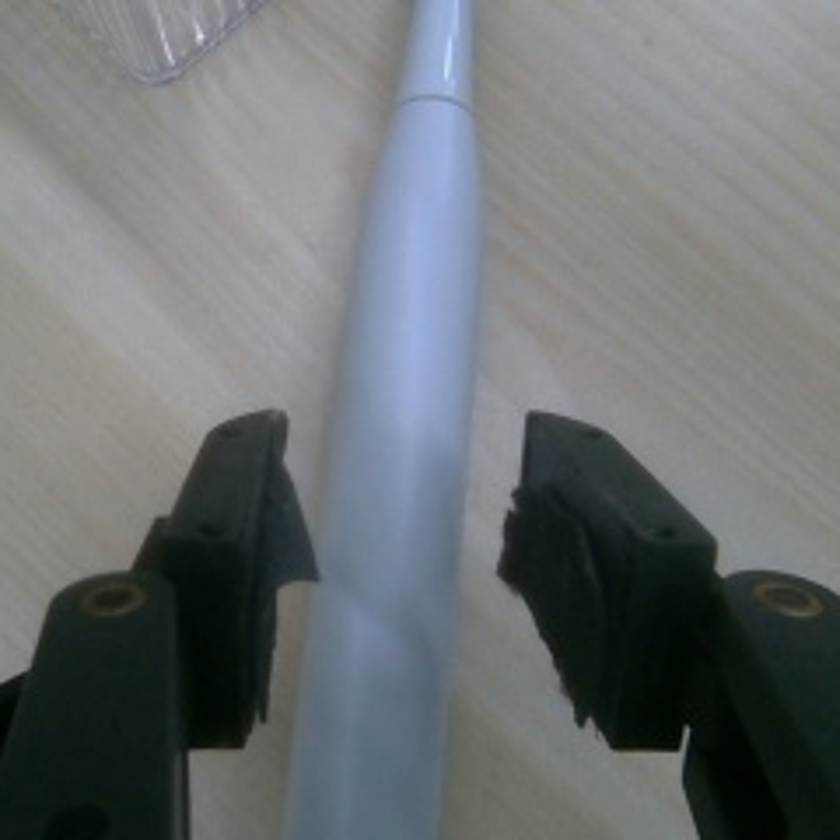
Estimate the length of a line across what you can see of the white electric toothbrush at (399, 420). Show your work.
Real size ≈ 2.3 cm
Edges: (336, 416), (466, 426)
Size in pixels = √((466 - 336)² + (426 - 416)²) = 130 px
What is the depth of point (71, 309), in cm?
15.7
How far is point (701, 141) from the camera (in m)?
0.163
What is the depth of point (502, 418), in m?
0.154
